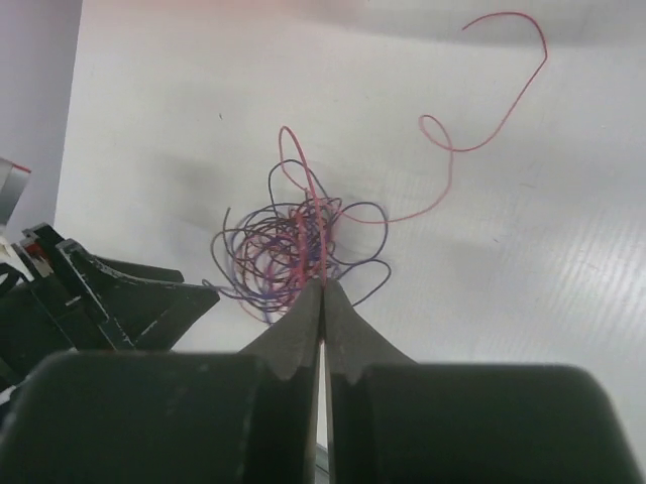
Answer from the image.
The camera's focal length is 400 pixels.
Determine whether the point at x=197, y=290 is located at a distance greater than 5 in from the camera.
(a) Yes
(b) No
a
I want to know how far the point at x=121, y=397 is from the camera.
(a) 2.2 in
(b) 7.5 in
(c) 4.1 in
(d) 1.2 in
d
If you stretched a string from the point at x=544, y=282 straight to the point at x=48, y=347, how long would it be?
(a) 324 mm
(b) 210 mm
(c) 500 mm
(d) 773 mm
a
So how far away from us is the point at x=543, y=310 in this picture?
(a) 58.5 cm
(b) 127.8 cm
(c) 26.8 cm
c
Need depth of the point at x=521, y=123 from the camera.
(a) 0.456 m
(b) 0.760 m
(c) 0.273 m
c
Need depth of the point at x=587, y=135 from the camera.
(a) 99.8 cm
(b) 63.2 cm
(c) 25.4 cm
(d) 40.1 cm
c
